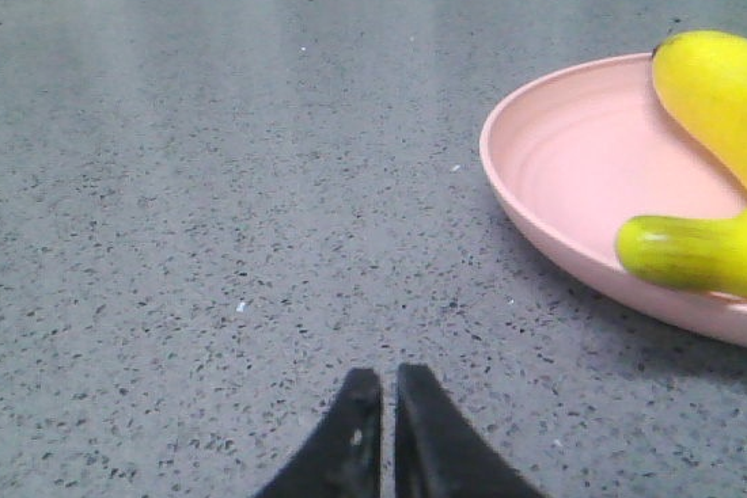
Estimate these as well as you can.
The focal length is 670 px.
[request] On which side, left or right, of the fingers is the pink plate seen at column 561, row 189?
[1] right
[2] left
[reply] [1] right
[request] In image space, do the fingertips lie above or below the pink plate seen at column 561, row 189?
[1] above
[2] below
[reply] [2] below
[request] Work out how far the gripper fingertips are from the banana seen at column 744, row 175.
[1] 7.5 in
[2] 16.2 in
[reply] [1] 7.5 in
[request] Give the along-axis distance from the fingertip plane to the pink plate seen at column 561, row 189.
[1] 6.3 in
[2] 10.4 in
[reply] [1] 6.3 in
